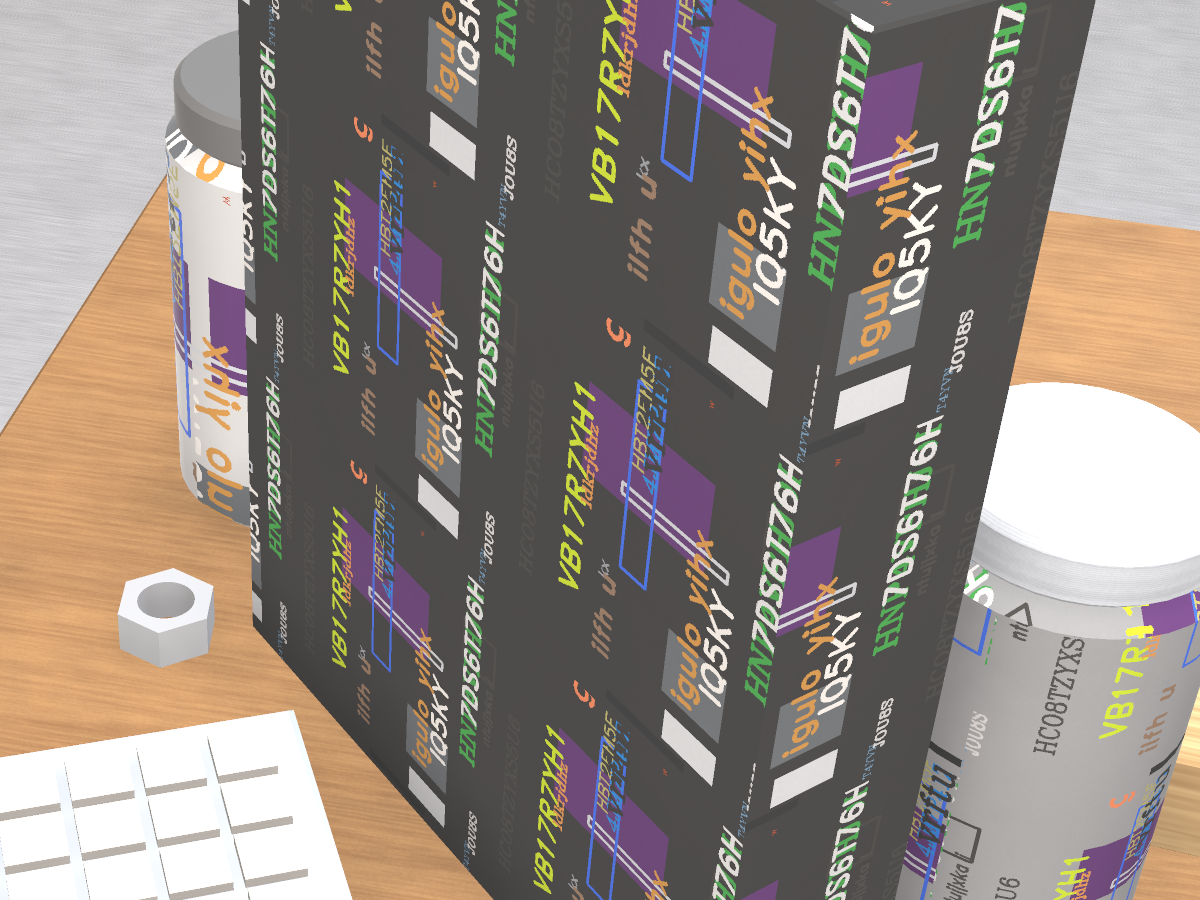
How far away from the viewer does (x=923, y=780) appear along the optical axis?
52.5 centimetres

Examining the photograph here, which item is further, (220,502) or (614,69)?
(220,502)

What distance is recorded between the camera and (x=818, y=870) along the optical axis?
48.9cm

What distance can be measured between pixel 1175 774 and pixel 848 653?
0.182m

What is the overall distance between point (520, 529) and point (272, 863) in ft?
0.400

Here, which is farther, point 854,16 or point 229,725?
point 229,725

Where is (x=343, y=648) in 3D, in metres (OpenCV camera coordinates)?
(-0.071, 0.055, 0.603)

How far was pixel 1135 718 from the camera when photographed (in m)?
0.500

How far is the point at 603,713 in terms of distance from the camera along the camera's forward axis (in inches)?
19.48

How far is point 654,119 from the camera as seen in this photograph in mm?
410

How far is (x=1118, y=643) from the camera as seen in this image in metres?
0.483

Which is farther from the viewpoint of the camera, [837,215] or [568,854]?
[568,854]

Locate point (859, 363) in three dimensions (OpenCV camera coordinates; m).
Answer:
(0.047, -0.016, 0.398)

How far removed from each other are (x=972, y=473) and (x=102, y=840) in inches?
9.91

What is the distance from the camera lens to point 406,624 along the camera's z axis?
22.26 inches

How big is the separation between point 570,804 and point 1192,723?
18.7 cm

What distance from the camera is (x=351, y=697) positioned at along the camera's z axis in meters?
0.609

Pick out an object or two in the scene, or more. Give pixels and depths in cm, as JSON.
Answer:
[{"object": "jar", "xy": [1065, 656], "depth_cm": 48.6}]
